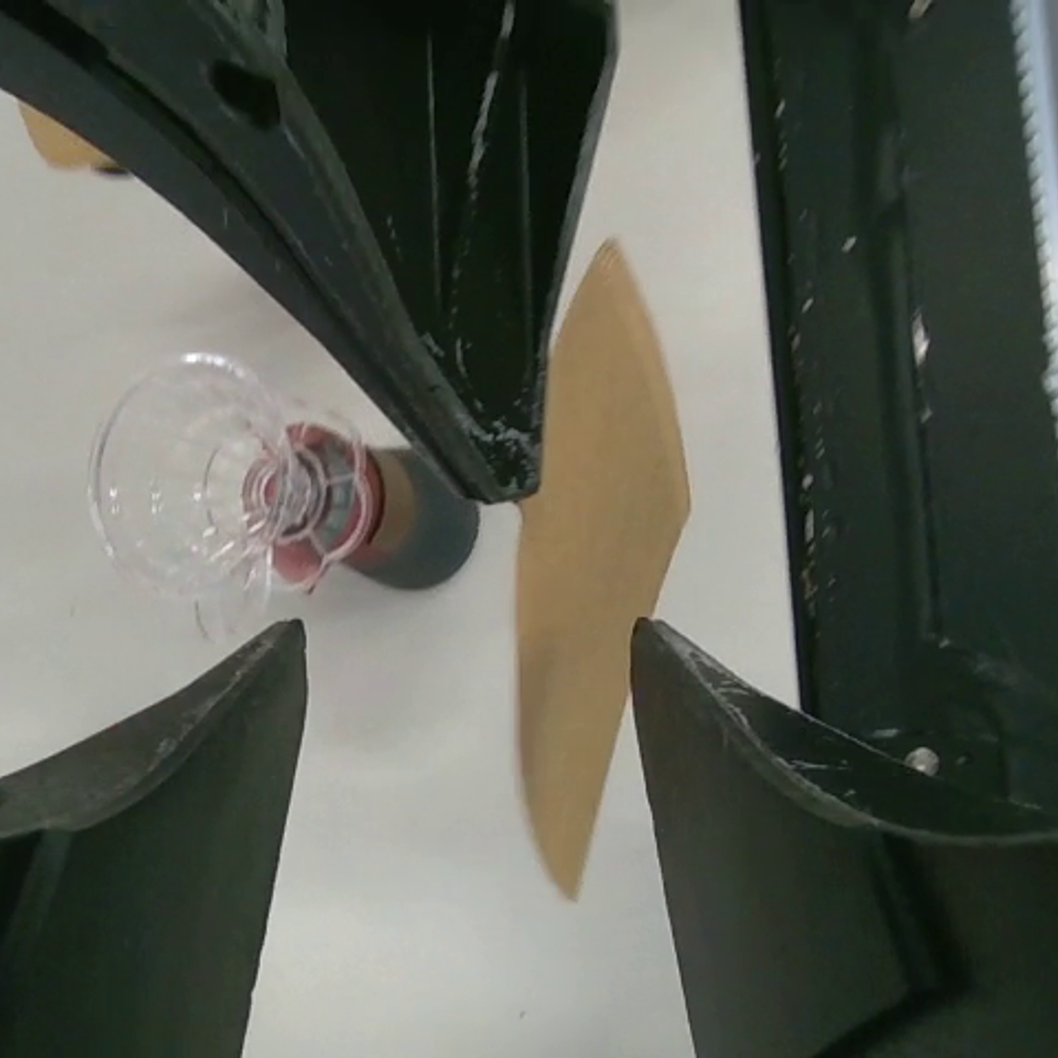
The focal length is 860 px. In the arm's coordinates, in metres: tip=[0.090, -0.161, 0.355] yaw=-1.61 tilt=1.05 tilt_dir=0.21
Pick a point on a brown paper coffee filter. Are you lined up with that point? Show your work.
Brown paper coffee filter: at (605, 519)
Where the gripper would land if it went straight down: (728, 634)
Error right in the picture ~ 0.019 m, ignoring height (the point only appears left of the landing spot because of the viewpoint)
Error up in the picture ~ 0.022 m
Picture right, in the arm's axes = (cos(yaw), sin(yaw)) = (cos(-1.61), sin(-1.61)) = (-0.039, -0.999)
Picture up, in the arm's axes = (-sin(yaw), cos(yaw)) = (0.999, -0.039)
Move = error right * picture right + error up * picture up = 0.019 * (-0.039, -0.999) + 0.022 * (0.999, -0.039) = (0.021, -0.020) m
Goal = tip + move = (0.090, -0.161) + (0.021, -0.020) = (0.111, -0.181) m
Length of the move = sqrt(0.021**2 + (-0.020)**2) = 0.029 m
Lined up (within 0.02 m)? 0.029 >= 0.02, so no
